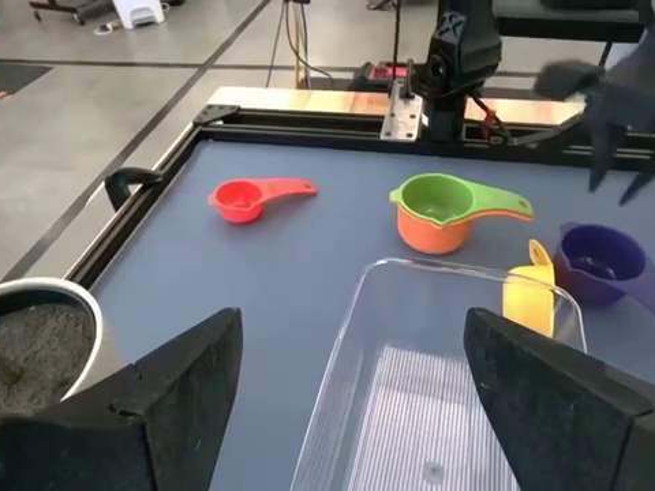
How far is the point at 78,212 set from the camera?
6.339 ft

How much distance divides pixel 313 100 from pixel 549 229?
42.4 cm

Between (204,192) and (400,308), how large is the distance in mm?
335

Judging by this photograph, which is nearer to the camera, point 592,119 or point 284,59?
point 592,119

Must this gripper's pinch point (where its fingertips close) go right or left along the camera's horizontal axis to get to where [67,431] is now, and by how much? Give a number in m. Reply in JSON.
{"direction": "left", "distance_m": 0.033}

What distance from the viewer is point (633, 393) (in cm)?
6.5

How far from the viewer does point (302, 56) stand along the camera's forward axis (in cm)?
127.2

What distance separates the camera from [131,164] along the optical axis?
2175mm

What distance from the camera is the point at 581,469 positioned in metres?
0.068

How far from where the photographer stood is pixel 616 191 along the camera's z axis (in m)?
0.546

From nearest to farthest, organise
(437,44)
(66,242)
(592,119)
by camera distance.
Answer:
1. (592,119)
2. (437,44)
3. (66,242)

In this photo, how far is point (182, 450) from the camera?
7.0cm

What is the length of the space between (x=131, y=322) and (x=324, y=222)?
0.785 feet

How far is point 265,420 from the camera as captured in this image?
1.182 feet

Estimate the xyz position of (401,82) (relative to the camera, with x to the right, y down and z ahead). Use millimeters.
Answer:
(121, -266, 728)

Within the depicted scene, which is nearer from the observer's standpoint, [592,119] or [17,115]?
[592,119]

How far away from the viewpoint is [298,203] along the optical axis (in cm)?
56.2

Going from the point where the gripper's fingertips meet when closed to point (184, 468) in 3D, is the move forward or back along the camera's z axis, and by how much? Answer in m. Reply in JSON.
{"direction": "back", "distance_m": 0.038}

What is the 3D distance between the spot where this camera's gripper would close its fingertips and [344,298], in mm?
341

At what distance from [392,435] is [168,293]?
26.9cm

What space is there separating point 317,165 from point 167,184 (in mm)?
208

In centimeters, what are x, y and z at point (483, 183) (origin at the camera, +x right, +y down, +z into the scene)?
(19.9, -7.9, 57.2)

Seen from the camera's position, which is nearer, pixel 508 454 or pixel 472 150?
pixel 508 454

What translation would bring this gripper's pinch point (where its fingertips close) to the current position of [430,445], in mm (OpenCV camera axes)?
(71, 132, 227)

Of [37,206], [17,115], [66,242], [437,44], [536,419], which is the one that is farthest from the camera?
[17,115]

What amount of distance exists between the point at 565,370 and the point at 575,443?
0.011m

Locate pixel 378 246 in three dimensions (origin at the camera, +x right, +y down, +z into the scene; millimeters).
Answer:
(57, 1, 500)
